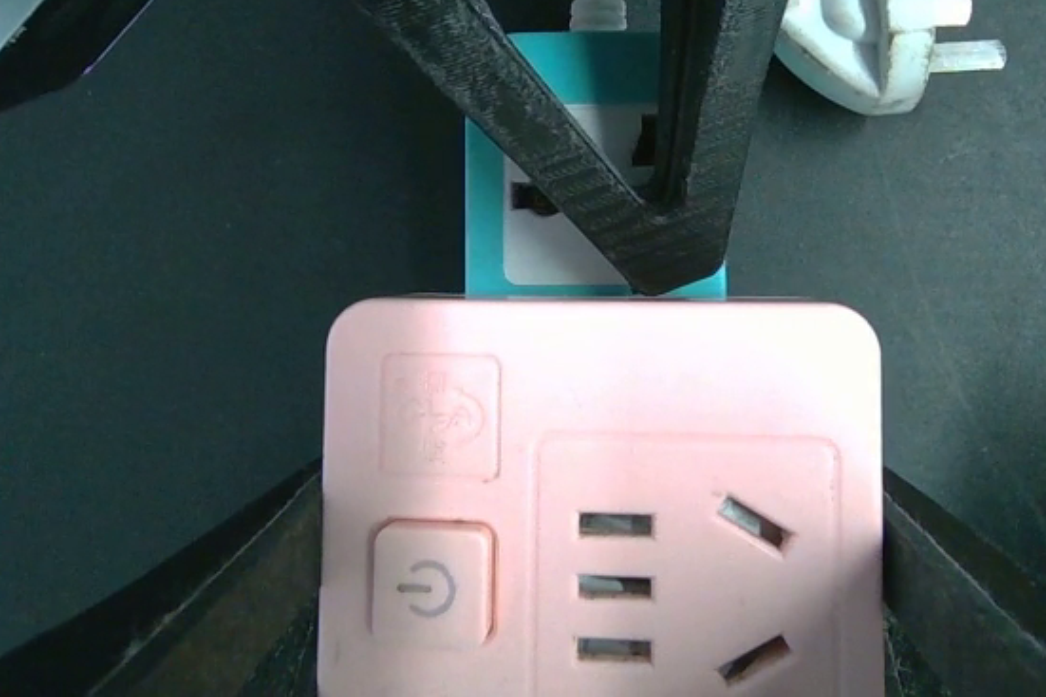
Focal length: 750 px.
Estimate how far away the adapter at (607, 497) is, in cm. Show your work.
True size ~ 6.0 cm
Edge pixels: (323, 497), (879, 497)
Apparent size = 879 - 323 = 556 px
Distance = focal length * true size / apparent size = 750 * 6.0 / 556 = 8.1 cm
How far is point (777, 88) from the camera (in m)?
0.17
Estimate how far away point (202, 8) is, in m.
0.17
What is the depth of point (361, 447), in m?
0.08
